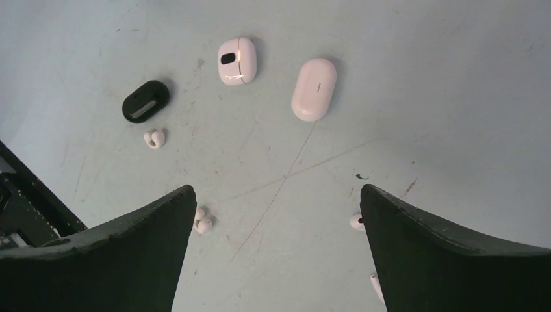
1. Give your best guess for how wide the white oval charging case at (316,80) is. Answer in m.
0.039
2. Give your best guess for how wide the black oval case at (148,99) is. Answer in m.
0.037
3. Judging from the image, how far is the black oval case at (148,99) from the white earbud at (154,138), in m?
0.048
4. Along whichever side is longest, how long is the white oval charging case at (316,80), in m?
0.065
